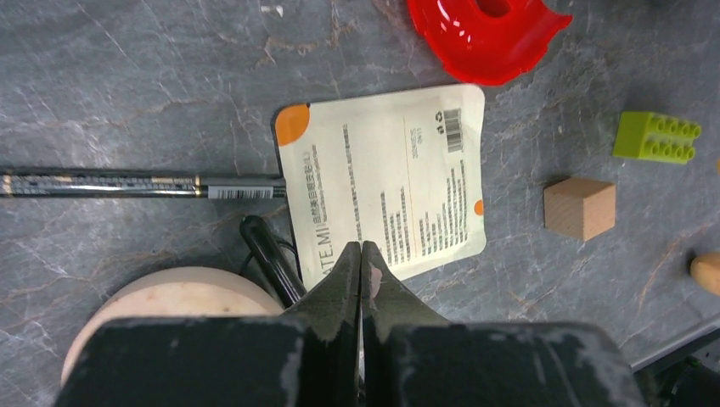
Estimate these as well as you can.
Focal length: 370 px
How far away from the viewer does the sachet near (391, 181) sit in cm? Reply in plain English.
The distance from the camera to the sachet near (391, 181) is 19 cm.
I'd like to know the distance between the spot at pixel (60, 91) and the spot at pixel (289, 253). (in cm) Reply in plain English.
A straight line from the spot at pixel (60, 91) to the spot at pixel (289, 253) would be 11 cm long.
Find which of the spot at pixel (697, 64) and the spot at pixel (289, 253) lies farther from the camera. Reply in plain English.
Comparing the spot at pixel (289, 253) and the spot at pixel (697, 64), the more distant object is the spot at pixel (697, 64).
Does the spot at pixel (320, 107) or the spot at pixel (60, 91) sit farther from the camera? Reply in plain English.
Given the spot at pixel (320, 107) and the spot at pixel (60, 91), the farther one from the lens is the spot at pixel (320, 107).
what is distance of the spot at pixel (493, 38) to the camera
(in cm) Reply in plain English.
Looking through the camera, the spot at pixel (493, 38) is about 18 cm away.
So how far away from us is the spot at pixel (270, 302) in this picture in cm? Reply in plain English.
Along the camera's viewing axis, the spot at pixel (270, 302) is 16 cm out.
